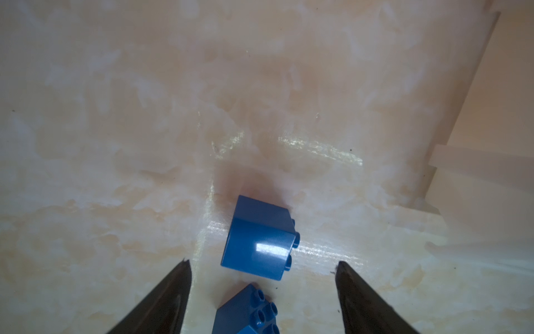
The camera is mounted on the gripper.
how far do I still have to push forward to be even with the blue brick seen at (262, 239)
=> 0.7 in more.
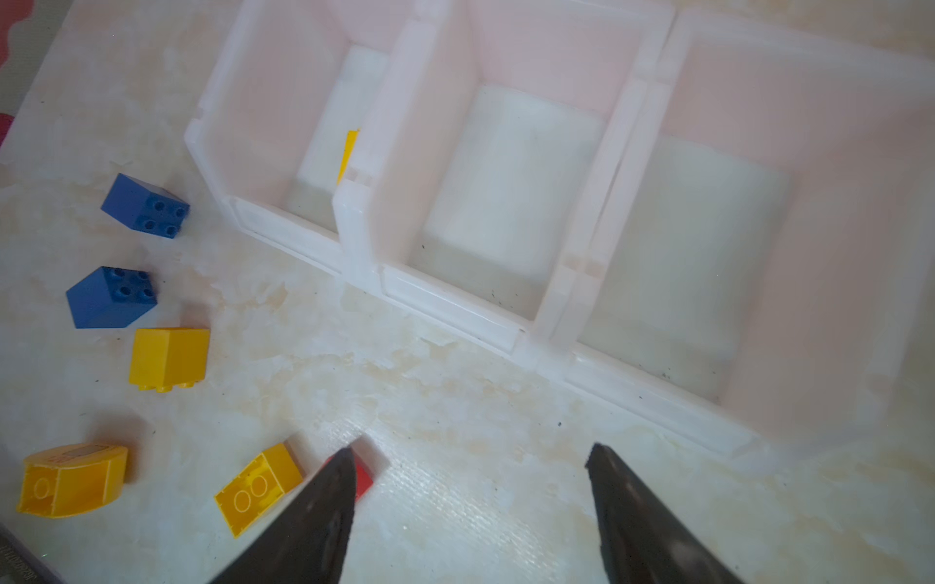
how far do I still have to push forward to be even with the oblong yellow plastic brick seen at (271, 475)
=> 3.3 in more.
